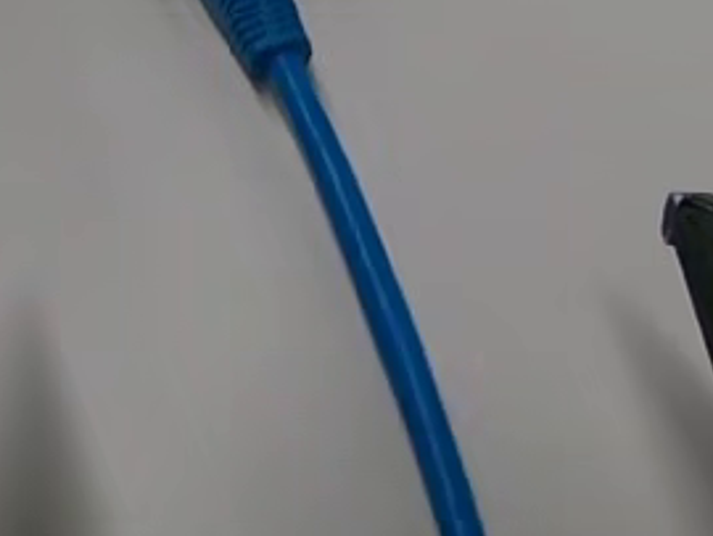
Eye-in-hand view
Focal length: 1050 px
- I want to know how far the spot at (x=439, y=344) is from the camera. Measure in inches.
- Somewhere near 5.1 in.
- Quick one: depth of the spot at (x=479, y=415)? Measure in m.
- It's roughly 0.125 m from the lens.
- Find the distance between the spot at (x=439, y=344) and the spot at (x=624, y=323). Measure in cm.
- It's about 2.4 cm.
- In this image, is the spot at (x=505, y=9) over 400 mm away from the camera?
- no
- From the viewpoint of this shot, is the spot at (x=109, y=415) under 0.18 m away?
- yes
